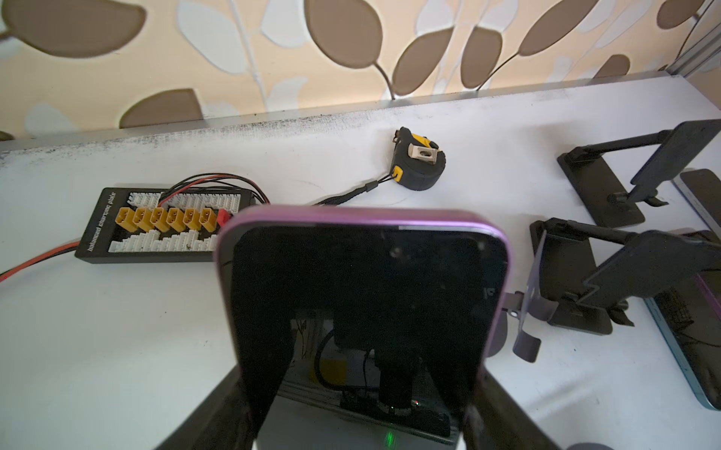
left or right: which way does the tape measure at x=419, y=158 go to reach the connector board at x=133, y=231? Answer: Left.
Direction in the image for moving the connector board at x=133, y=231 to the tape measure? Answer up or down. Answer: Up.
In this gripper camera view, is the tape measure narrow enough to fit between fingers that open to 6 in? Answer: Yes.
